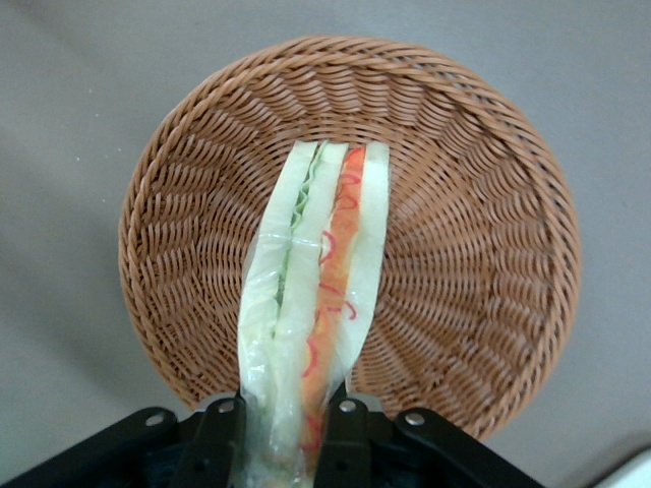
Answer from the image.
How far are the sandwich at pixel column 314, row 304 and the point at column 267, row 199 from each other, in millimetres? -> ~153 millimetres
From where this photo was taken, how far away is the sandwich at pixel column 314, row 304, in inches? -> ~5.6 inches
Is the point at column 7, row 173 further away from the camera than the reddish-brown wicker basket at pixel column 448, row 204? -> Yes
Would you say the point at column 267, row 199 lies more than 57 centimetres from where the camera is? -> No
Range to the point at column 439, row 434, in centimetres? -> ~10.2 centimetres
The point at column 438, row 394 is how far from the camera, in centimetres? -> ~29.0 centimetres
